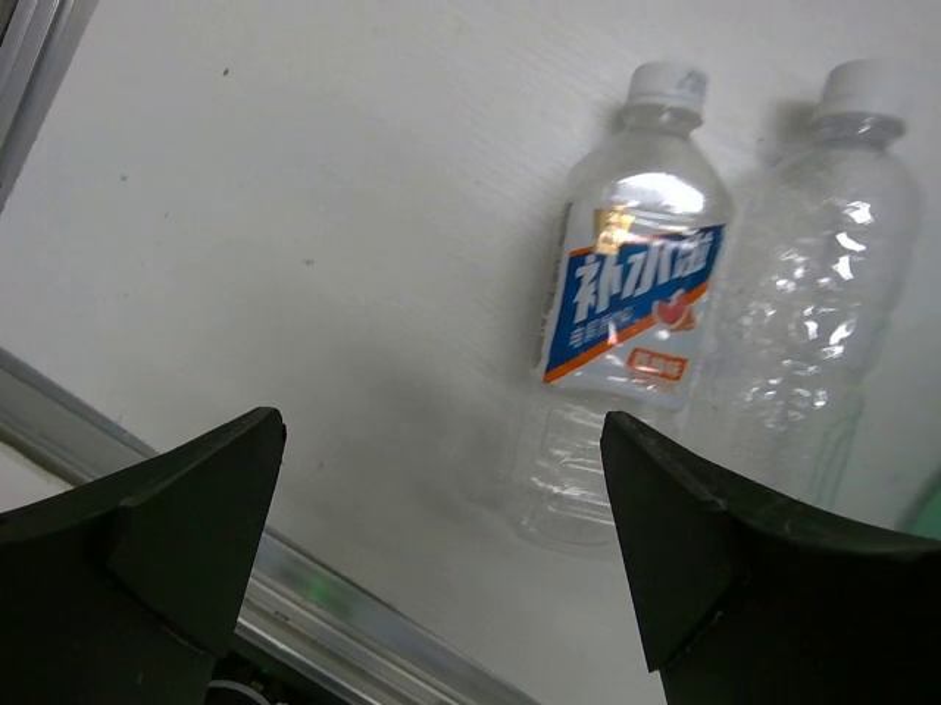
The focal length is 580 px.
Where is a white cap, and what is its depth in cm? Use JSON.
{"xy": [668, 84], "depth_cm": 21.4}
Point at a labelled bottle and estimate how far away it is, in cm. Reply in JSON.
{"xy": [644, 216], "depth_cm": 20.6}
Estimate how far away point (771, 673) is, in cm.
7.1
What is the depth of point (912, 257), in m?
0.255
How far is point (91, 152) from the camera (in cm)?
28.8
